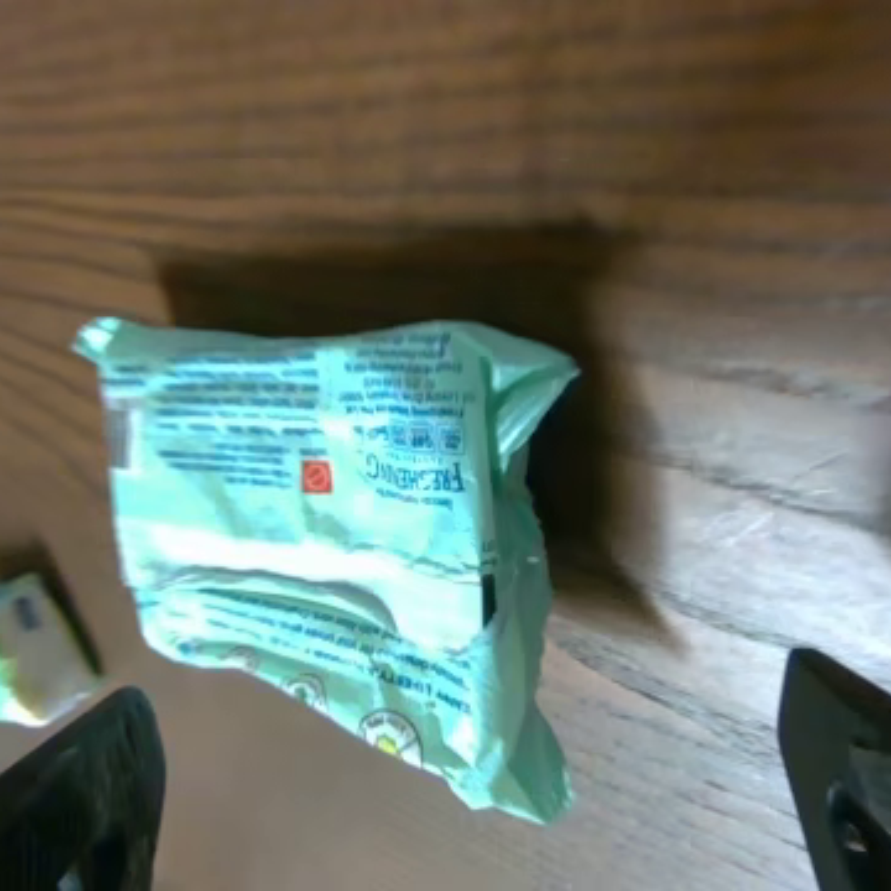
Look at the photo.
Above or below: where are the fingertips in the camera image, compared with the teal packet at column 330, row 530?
Below.
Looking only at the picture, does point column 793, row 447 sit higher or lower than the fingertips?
Higher.
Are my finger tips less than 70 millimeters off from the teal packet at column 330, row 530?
Yes.
